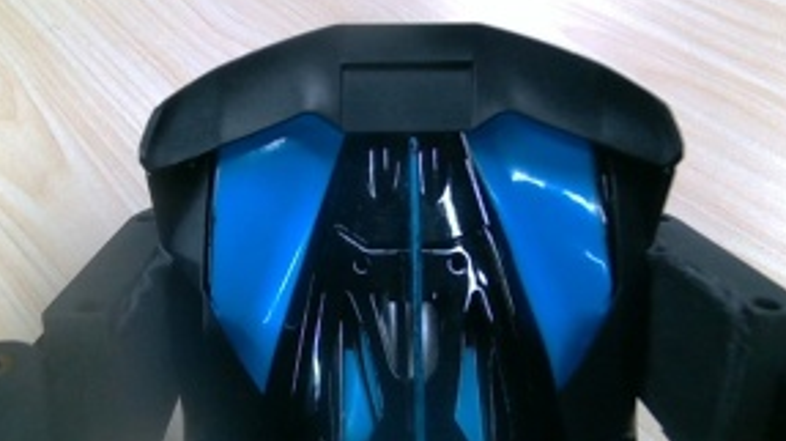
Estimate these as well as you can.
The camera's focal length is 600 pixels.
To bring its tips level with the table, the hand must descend 4.5 inches.
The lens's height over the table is 8.3 inches.
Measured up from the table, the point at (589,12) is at 0.0 inches.
